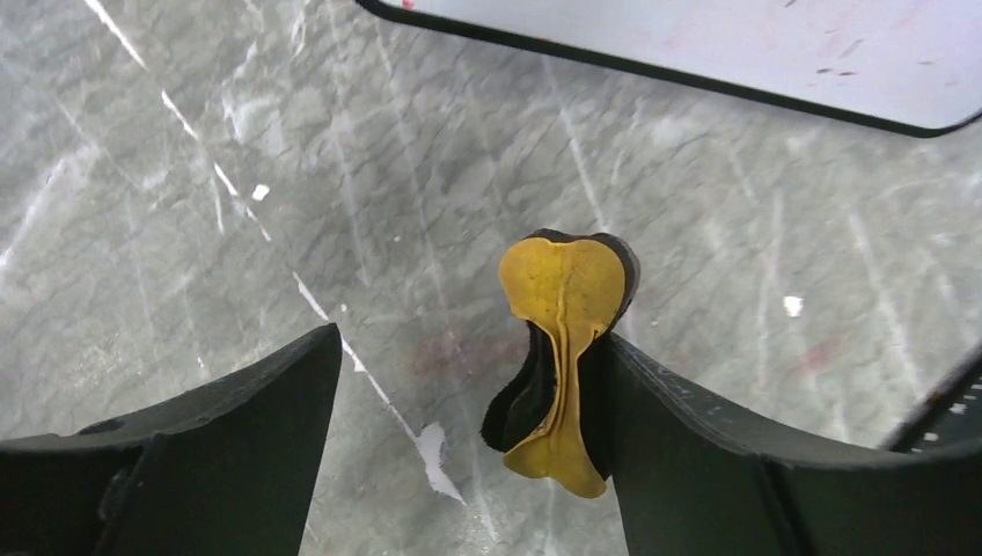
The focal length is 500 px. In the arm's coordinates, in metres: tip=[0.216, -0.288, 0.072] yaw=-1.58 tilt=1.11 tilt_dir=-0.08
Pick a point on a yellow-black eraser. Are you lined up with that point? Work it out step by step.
Yellow-black eraser: at (564, 301)
Spot straight below the gripper: (455, 354)
Offset right in the picture ≈ 0.022 m
Offset up in the picture ≈ 0.007 m
Picture right, in the arm's axes = (cos(yaw), sin(yaw)) = (cos(-1.58), sin(-1.58)) = (-0.009, -1.000)
Picture up, in the arm's axes = (-sin(yaw), cos(yaw)) = (1.000, -0.009)
Move = offset right × picture right + offset up × picture up = 0.022 × (-0.009, -1.000) + 0.007 × (1.000, -0.009) = (0.007, -0.022) m
New position = tip + move = (0.216, -0.288) + (0.007, -0.022) = (0.223, -0.310) m
Distance to move = √(0.007² + (-0.022)²) = 0.023 m
Lined up (within 0.02 m)? 0.023 ≥ 0.02, so no
